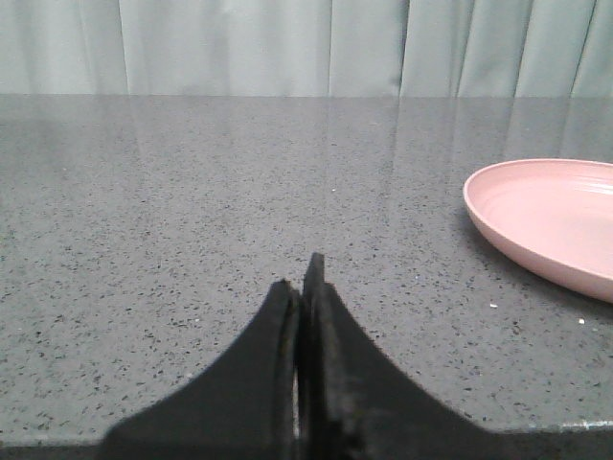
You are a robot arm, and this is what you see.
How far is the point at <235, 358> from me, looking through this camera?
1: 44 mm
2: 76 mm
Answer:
2
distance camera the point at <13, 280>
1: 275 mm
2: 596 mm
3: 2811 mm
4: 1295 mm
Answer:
1
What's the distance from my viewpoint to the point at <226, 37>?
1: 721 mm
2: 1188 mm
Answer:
1
